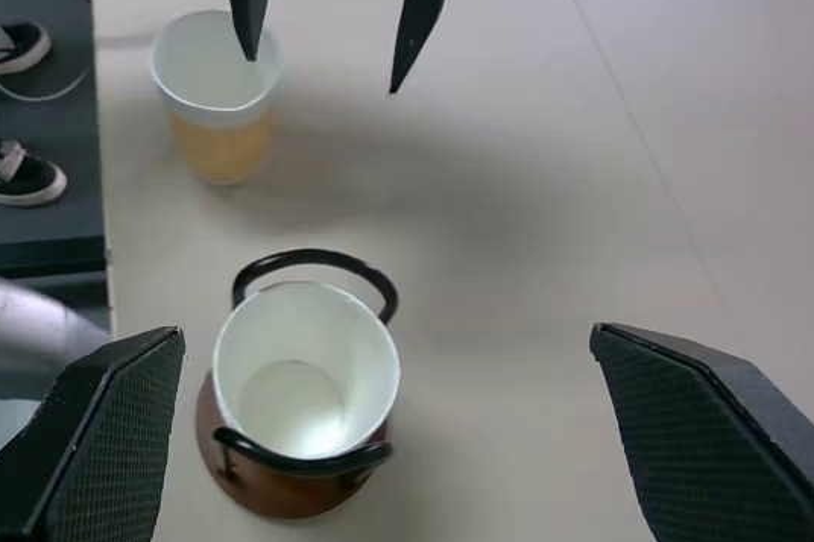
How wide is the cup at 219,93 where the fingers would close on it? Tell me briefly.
2.3in or so.
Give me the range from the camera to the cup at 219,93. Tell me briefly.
14.5in, roughly.
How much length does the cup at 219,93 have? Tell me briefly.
Maybe 4.0in.
